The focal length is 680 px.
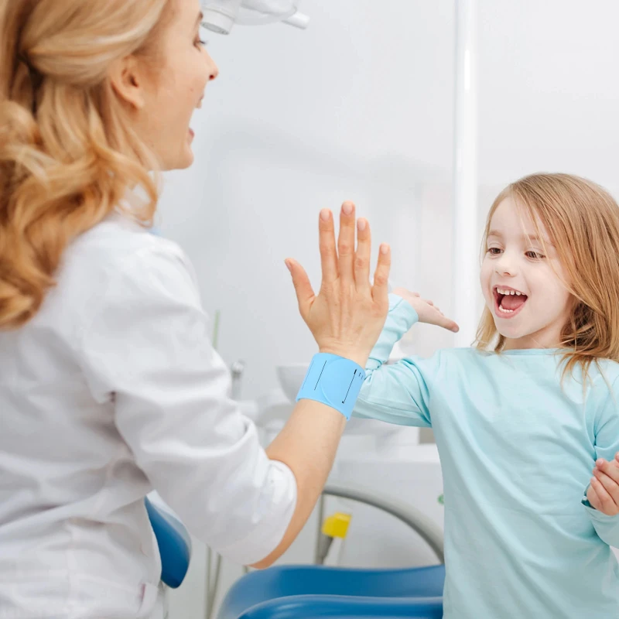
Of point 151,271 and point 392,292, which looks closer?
point 151,271

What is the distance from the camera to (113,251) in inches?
24.1

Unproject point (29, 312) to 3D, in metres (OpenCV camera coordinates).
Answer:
(-0.25, 0.00, 0.60)

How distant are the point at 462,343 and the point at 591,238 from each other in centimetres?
40

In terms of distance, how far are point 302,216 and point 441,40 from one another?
2.22 feet

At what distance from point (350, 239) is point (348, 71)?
5.01 ft

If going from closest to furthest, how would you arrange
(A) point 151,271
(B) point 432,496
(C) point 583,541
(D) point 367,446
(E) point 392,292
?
(A) point 151,271, (C) point 583,541, (E) point 392,292, (B) point 432,496, (D) point 367,446

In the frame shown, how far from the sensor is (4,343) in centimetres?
63

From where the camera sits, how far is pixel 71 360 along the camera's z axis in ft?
2.02

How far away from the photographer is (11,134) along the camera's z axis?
63 cm

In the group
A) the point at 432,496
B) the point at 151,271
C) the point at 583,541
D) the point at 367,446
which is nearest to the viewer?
the point at 151,271

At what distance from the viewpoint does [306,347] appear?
219 centimetres

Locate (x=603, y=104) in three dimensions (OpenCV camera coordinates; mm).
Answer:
(804, -561, 1864)

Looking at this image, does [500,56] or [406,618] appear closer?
[406,618]

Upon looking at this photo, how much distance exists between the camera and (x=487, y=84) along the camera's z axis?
6.49ft

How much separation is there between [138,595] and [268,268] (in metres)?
1.59

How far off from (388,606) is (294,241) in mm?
1382

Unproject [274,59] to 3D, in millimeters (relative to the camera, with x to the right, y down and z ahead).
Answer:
(-117, -833, 2271)

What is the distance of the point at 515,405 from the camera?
104cm

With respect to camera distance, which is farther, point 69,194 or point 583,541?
point 583,541

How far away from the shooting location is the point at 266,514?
659 mm

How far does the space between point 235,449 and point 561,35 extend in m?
1.74

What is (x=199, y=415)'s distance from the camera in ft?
2.04
